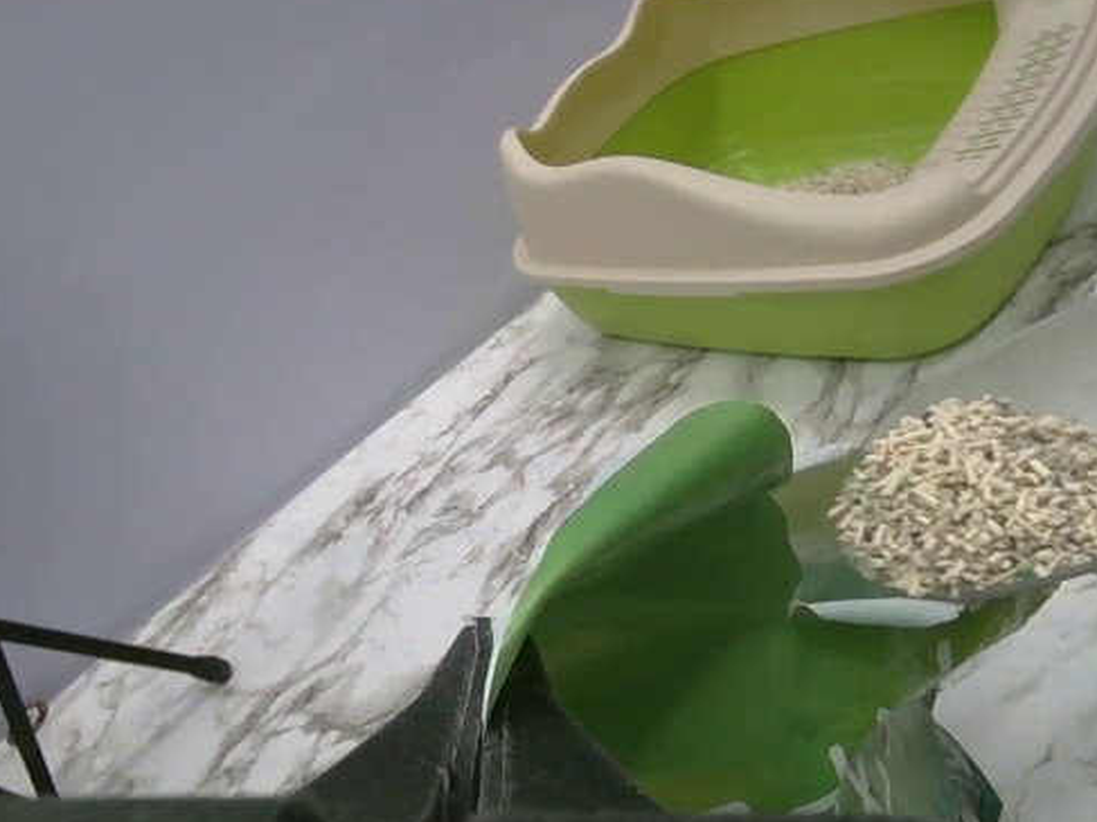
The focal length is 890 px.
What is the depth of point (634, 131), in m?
0.700
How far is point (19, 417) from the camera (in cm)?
63.0
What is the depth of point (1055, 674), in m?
0.354
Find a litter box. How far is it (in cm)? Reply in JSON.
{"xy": [688, 179], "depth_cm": 48.6}
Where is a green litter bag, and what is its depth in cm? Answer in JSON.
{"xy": [726, 697], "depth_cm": 17.1}
